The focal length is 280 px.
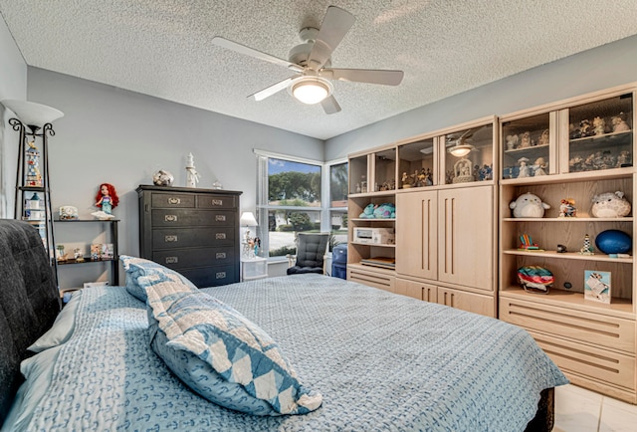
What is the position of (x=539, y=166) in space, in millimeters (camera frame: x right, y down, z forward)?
(1925, -428, 2473)

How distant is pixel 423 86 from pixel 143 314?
130 inches

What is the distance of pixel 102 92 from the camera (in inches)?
123

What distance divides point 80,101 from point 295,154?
283 cm

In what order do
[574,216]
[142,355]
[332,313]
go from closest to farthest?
1. [142,355]
2. [332,313]
3. [574,216]

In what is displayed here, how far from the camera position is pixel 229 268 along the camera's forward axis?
3.52 meters

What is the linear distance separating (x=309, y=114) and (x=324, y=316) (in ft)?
10.2

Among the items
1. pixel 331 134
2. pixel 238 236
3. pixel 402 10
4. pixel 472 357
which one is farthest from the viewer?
pixel 331 134

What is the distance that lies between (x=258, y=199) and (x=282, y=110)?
1387 mm

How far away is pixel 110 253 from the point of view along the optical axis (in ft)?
10.00

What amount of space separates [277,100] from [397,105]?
1546 mm

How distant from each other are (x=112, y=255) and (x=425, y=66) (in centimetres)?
375

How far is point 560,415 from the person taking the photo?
6.16ft

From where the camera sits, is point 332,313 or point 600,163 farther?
point 600,163

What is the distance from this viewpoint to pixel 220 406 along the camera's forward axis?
72cm

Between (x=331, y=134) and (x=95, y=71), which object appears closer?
(x=95, y=71)

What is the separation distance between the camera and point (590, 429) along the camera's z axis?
1737 mm

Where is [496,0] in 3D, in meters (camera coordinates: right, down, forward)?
(1.20, -1.45, 1.92)

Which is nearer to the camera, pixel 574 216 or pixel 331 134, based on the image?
pixel 574 216

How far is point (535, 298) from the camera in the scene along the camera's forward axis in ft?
7.86

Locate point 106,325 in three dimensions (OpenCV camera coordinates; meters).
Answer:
(-0.71, 0.37, 0.95)

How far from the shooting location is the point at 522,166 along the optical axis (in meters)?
2.55

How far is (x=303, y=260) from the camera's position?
4383 mm
